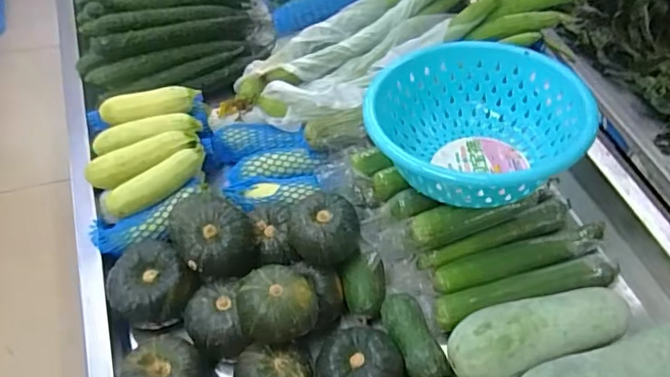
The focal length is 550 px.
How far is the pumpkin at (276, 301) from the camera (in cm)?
72.8
